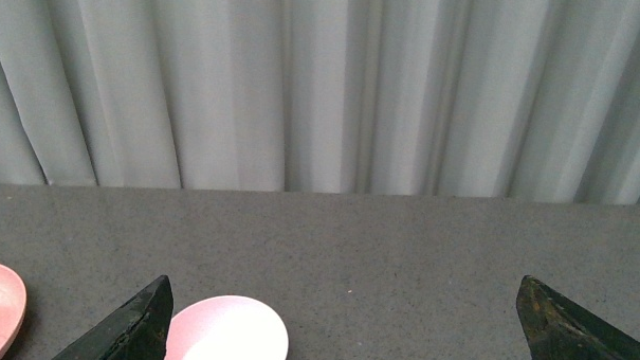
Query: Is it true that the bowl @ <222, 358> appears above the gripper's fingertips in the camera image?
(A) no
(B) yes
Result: (A) no
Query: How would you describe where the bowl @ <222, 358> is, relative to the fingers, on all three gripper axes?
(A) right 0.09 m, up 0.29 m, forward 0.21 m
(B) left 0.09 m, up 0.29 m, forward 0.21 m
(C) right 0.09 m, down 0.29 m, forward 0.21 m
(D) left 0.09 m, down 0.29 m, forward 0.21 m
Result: (D) left 0.09 m, down 0.29 m, forward 0.21 m
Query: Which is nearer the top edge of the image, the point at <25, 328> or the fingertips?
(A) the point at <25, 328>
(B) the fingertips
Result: (B) the fingertips
